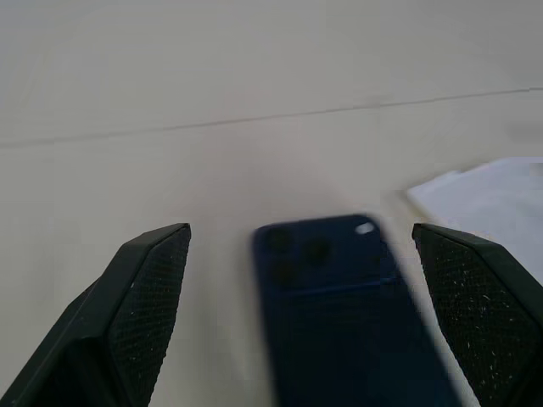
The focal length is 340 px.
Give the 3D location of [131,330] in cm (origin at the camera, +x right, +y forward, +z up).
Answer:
(-2.6, 6.2, -2.4)

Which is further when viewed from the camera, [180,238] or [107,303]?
[180,238]

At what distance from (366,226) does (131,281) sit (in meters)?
0.134

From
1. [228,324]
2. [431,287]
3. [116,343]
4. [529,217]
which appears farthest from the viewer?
[529,217]

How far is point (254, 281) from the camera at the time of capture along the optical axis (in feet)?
0.497

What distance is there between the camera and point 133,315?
0.063 metres

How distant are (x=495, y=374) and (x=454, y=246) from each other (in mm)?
28

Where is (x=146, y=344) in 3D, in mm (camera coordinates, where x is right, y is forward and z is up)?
(-26, 68, -29)

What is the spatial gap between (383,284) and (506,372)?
8.8 cm

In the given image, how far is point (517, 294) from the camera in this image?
62 millimetres

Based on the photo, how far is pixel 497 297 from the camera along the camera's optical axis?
65 millimetres

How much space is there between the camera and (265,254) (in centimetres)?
16.0

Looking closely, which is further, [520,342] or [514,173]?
[514,173]

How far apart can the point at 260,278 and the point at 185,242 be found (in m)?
0.062

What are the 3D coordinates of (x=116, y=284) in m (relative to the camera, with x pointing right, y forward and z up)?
(-0.029, 0.063, -0.015)

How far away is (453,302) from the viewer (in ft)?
0.264

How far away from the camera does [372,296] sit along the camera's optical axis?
0.145 meters

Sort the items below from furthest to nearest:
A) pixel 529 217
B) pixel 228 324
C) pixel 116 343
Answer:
1. pixel 529 217
2. pixel 228 324
3. pixel 116 343

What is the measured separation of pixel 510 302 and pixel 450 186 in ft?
0.511

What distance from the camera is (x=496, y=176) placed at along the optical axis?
20.7 cm

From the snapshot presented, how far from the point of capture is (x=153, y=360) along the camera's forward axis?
0.235ft

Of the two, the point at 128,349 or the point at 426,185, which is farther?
the point at 426,185

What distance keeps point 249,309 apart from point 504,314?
0.319 ft
